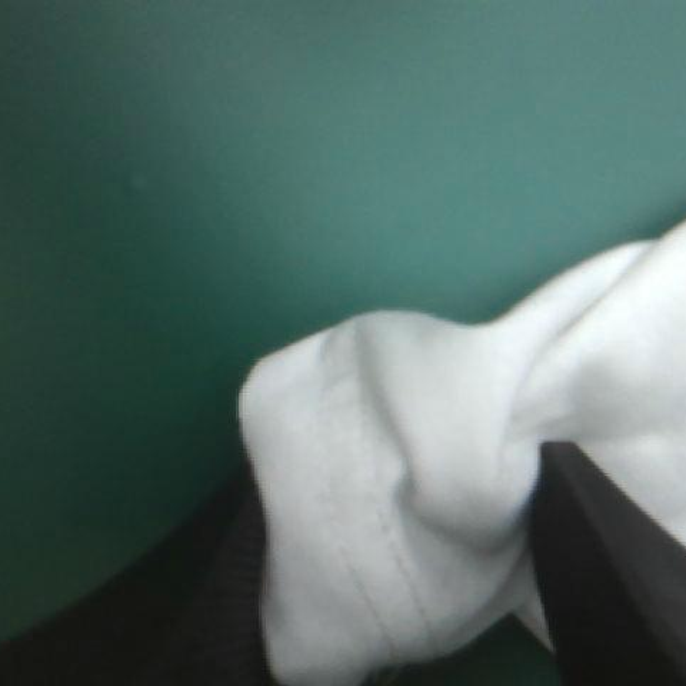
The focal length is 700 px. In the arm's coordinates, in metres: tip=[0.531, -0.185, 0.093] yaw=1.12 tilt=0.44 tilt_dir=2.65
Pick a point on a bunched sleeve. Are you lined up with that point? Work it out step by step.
Bunched sleeve: at (409, 485)
Spot straight below the gripper: (425, 493)
Gap right in the picture ~ -0.003 m
Gap up in the picture ~ 0.003 m
Picture right, in the arm's axes = (cos(yaw), sin(yaw)) = (cos(1.12), sin(1.12)) = (0.436, 0.900)
Picture up, in the arm's axes = (-sin(yaw), cos(yaw)) = (-0.900, 0.436)
Move = gap right * picture right + gap up * picture up = -0.003 * (0.436, 0.900) + 0.003 * (-0.900, 0.436) = (-0.004, -0.001) m
Target = tip + move = (0.531, -0.185) + (-0.004, -0.001) = (0.527, -0.186) m
Distance to move = sqrt((-0.004)**2 + (-0.001)**2) = 0.004 m
Lined up (within 0.02 m)? 0.004 < 0.02, so yes
